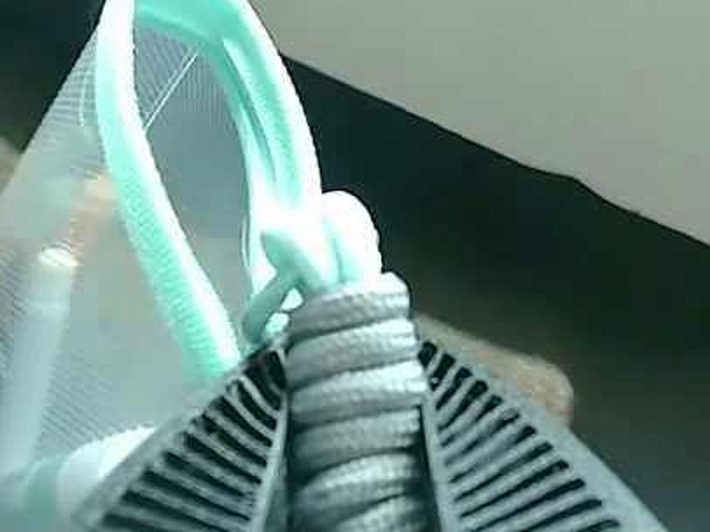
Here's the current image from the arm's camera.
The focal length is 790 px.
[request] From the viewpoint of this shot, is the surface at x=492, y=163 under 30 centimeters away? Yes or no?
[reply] No
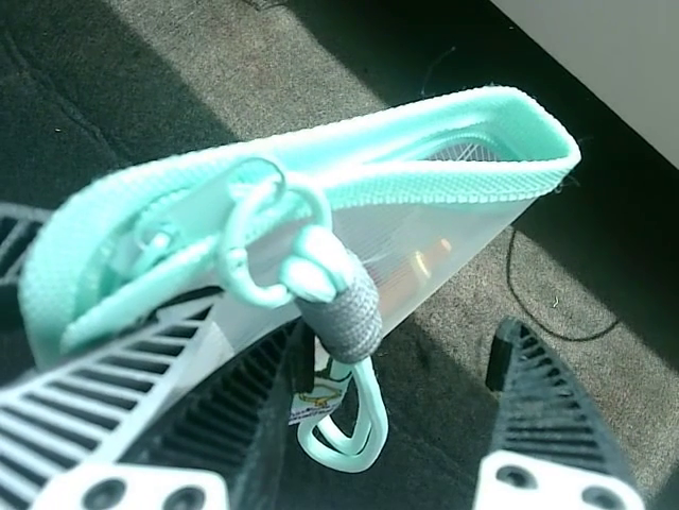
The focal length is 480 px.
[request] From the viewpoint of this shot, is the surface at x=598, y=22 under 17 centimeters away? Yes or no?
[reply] No
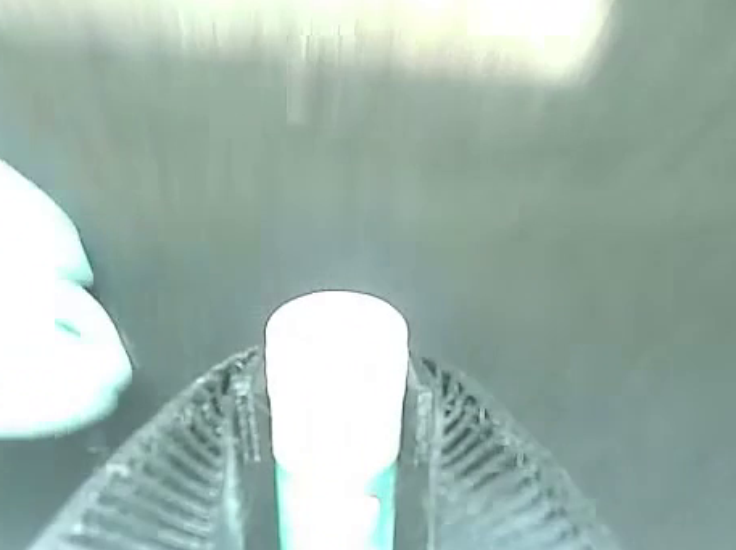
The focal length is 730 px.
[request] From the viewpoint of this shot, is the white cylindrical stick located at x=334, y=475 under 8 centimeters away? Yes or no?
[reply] No
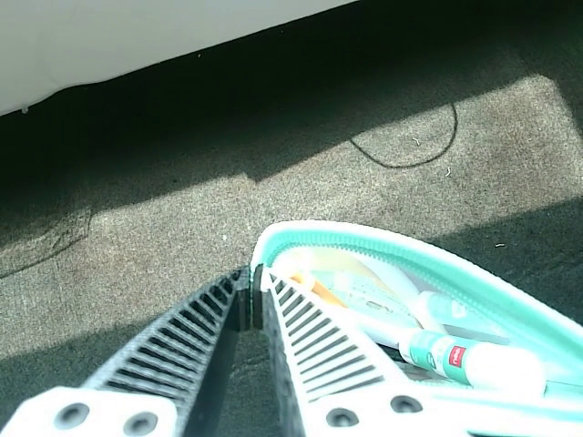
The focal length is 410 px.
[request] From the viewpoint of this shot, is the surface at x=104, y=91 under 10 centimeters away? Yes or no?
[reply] No
